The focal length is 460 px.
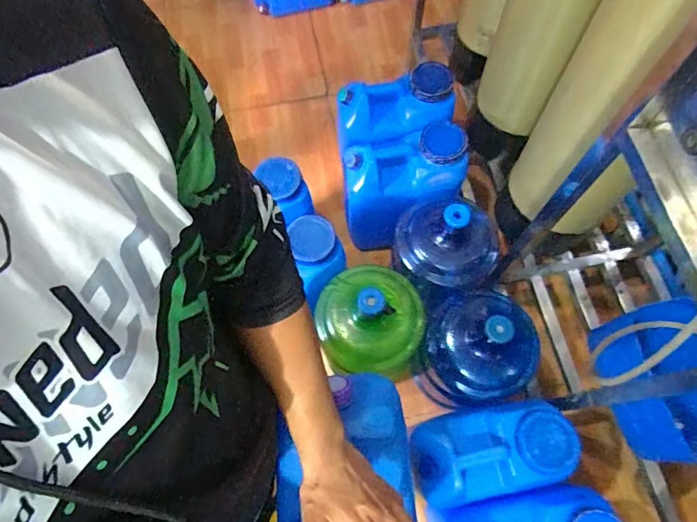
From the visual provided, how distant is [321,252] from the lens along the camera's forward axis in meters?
1.048

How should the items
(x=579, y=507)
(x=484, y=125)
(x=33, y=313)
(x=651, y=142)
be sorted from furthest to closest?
(x=484, y=125), (x=579, y=507), (x=651, y=142), (x=33, y=313)

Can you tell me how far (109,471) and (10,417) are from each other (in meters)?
0.068

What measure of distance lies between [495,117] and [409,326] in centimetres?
68.1

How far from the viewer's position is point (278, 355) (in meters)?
0.434

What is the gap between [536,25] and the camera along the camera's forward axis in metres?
1.133

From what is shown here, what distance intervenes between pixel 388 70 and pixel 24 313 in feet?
5.485

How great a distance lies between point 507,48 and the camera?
1.257 metres

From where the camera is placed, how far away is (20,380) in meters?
0.192

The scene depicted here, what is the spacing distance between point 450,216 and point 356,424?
0.604 meters

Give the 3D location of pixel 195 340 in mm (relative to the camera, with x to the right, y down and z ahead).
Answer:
(-94, 49, 281)

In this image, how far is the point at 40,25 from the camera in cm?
17.0

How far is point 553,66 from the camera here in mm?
1098

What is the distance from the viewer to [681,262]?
1.212 m

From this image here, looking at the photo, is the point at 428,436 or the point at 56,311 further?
the point at 428,436

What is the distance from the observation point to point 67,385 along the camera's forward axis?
0.207 m

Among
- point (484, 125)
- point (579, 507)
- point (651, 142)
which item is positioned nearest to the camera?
point (651, 142)

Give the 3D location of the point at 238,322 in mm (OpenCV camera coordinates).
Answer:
(-100, 56, 416)

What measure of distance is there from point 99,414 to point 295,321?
22.3cm

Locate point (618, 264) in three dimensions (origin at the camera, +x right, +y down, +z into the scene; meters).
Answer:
(0.740, 0.010, 1.257)

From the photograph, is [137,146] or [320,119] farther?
[320,119]

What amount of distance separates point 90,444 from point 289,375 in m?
0.228

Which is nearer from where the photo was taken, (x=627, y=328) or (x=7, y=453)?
(x=7, y=453)
